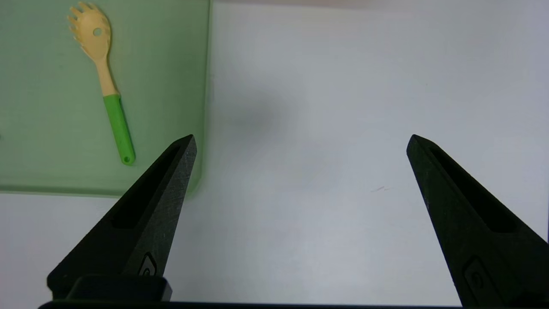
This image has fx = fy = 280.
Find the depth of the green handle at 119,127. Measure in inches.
11.7 inches
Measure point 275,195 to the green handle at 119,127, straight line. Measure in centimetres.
18.5 centimetres
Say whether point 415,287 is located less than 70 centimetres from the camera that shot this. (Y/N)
Y
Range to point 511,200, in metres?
0.322 metres
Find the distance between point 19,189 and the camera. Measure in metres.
0.304 metres
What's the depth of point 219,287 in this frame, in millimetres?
310 millimetres
